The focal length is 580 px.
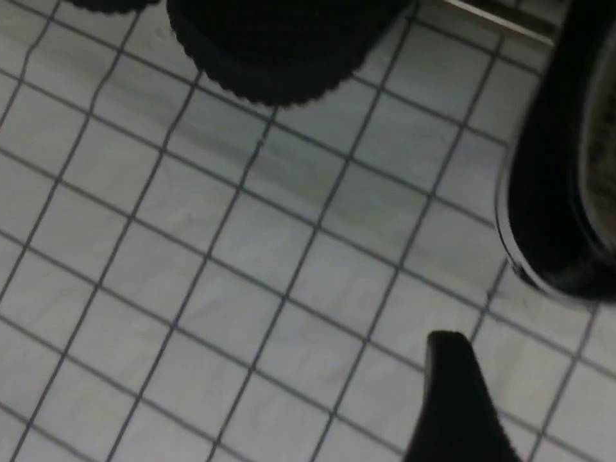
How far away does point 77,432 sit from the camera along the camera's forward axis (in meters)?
0.319

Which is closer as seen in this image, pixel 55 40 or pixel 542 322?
pixel 542 322

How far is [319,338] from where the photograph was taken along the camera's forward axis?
304 mm

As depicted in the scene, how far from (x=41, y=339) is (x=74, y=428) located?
52 mm

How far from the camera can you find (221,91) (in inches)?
12.95

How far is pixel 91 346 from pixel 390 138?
0.198m

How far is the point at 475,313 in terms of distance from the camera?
29.4cm

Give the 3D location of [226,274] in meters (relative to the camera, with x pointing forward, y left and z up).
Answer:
(0.316, 0.044, -0.024)

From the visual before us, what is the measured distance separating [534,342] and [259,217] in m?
0.156

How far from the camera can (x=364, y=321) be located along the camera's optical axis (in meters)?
0.302

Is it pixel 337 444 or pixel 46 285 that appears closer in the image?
pixel 337 444

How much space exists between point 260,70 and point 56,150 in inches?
6.75

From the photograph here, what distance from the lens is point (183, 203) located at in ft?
1.066

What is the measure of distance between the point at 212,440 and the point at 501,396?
15.0 cm

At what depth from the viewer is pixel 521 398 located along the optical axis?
0.936 ft

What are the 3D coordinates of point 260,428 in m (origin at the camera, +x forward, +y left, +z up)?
(0.303, 0.025, -0.103)

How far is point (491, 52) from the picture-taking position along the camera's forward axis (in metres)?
0.308

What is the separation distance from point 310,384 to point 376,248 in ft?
0.259

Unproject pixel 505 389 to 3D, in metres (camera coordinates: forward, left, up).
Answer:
(0.287, -0.099, -0.079)

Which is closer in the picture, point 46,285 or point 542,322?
point 542,322

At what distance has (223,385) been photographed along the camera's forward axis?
309 millimetres
